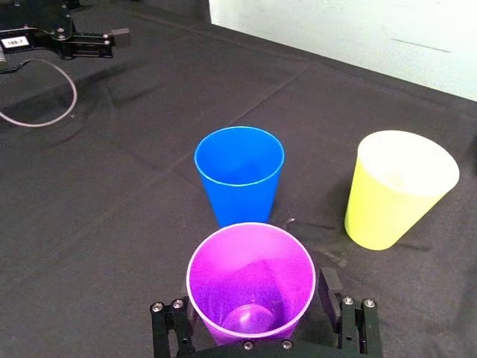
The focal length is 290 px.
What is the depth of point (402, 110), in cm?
37.7
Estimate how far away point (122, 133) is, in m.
0.37
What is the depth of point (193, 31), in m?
0.59
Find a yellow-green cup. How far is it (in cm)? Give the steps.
Position in the image: (405, 171)
Edge pixels: (345, 224), (431, 141)
Size in pixels = sqrt((431 - 345)^2 + (224 - 141)^2) = 120 px
Physical size: about 9.0 cm
Distance from the camera = focal length * physical size / size in pixels = 290 * 9.0 / 120 = 21.8 cm
